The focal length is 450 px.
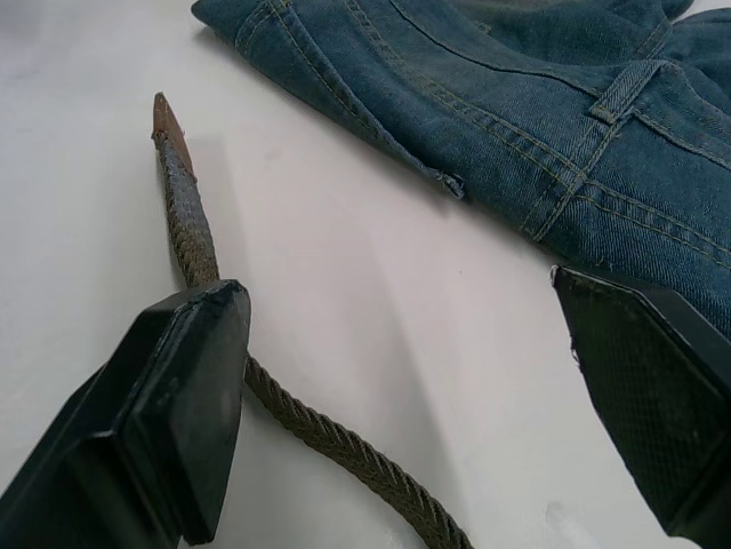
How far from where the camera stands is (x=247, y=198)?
0.628 feet

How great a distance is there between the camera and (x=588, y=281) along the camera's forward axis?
8.5 centimetres

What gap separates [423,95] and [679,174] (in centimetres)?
12.4

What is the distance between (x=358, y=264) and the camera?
0.582ft

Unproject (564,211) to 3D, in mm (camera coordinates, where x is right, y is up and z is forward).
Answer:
(85, 26, 192)

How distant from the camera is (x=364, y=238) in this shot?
186 mm

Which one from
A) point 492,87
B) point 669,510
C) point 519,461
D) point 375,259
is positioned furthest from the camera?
point 492,87

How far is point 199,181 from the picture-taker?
0.635ft

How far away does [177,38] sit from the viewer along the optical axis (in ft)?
0.84

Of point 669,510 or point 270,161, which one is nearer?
point 669,510

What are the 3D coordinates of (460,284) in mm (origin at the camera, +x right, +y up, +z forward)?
(37, -5, 179)

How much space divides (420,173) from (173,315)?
16.1 cm

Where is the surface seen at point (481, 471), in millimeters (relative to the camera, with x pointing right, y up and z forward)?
(35, -61, 137)

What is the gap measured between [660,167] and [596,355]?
0.16 metres

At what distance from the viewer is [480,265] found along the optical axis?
0.610 feet

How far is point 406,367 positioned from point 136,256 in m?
0.11

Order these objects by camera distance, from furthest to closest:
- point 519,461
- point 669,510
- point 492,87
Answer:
1. point 492,87
2. point 519,461
3. point 669,510

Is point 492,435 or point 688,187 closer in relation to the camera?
point 492,435

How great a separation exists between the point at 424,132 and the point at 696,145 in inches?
5.07

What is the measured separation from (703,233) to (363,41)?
19.6 cm

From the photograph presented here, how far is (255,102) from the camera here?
23.1 centimetres

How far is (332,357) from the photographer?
0.504 ft

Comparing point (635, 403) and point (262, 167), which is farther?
point (262, 167)
